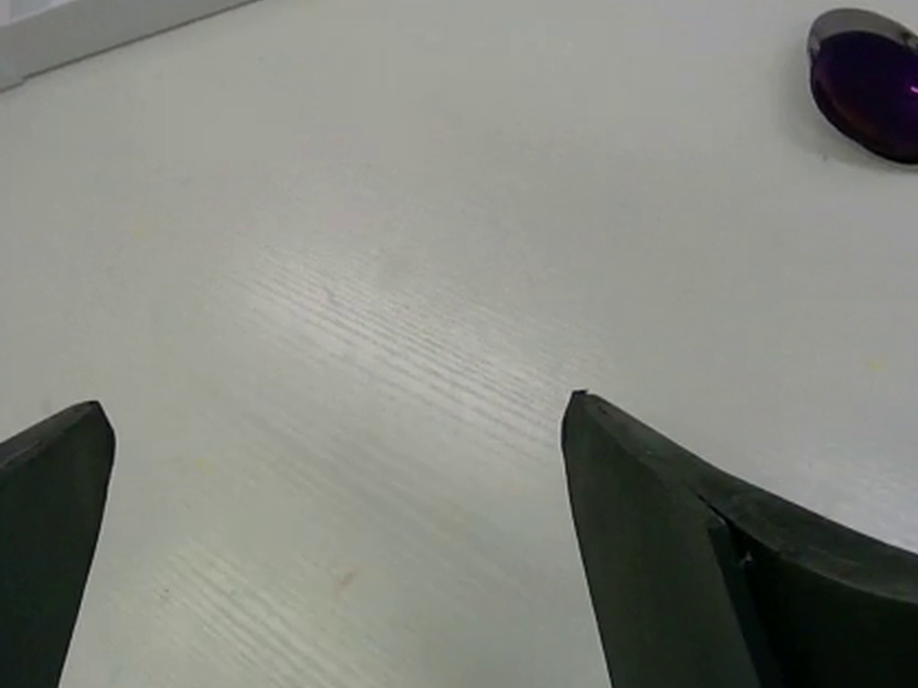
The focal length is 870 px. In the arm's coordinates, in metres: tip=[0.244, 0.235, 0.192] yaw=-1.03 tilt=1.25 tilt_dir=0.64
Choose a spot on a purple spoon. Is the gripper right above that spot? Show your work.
Purple spoon: pixel (888, 93)
Where the gripper would land: (500, 526)
Gap right in the picture: about 0.140 m
Gap up in the picture: about 0.127 m
Picture right, in the arm's axes = (cos(yaw), sin(yaw)) = (cos(-1.03), sin(-1.03)) = (0.515, -0.857)
Picture up, in the arm's axes = (-sin(yaw), cos(yaw)) = (0.857, 0.515)
Move = gap right * picture right + gap up * picture up = 0.140 * (0.515, -0.857) + 0.127 * (0.857, 0.515) = (0.181, -0.055) m
Goal = tip + move = (0.244, 0.235) + (0.181, -0.055) = (0.425, 0.180) m
Distance to move = sqrt(0.181^2 + (-0.055)^2) = 0.189 m
Lined up (within 0.02 m)? 0.189 >= 0.02, so no
